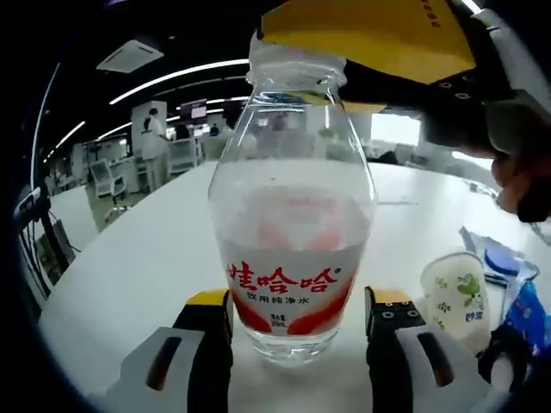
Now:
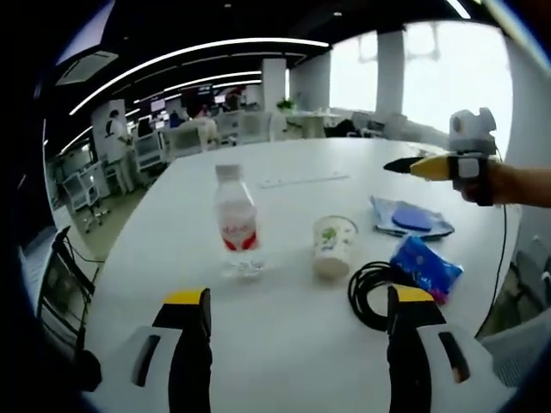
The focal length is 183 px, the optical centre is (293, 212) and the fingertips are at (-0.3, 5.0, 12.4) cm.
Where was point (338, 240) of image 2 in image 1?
[483, 301]
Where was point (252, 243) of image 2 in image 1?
[325, 322]
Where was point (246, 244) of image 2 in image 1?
[305, 327]
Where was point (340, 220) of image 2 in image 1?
[474, 262]
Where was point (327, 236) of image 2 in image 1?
[469, 291]
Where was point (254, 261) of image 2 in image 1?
[306, 346]
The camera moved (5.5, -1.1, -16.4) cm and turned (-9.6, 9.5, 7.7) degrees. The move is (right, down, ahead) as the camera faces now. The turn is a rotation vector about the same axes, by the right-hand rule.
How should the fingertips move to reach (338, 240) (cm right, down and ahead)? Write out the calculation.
Same point in image 1: (483, 301)
Lens distortion: too large to triangulate
Depth ≈ 25.5 cm
Right of the camera ≈ 6.6 cm
Down from the camera ≈ 4.1 cm
Offset = (right, down, depth) - fingertips = (6.6, 4.1, 25.5) - (-0.3, 5.0, 12.4) = (6.9, -0.9, 13.1) cm
If I closed now, would that point be between the fingertips? no
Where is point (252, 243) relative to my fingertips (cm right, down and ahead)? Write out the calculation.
Same point in image 1: (325, 322)
Lens distortion: large, but it has little effect on this depth
With the camera's turn undone = (325, 322) rotated by (9.6, -9.5, -7.7) degrees = (304, 279)
Parallax in x = 304 - 252 = 52 px
Pixels from centre = 304 - 293 = 11 px
Depth = (focal length * move right - pixels from centre * move ahead) / parallax = (183 * 5.5 - 11 * (-16.4)) / 52 = (1006.5 - (-180.4)) / 52 = 1186.9 / 52 = 22.8 cm
Right of the camera ≈ -5.2 cm
Down from the camera ≈ 4.1 cm
Offset = (right, down, depth) - fingertips = (-5.2, 4.1, 22.8) - (-0.3, 5.0, 12.4) = (-4.9, -0.9, 10.4) cm
If I closed now, would that point be between the fingertips? no
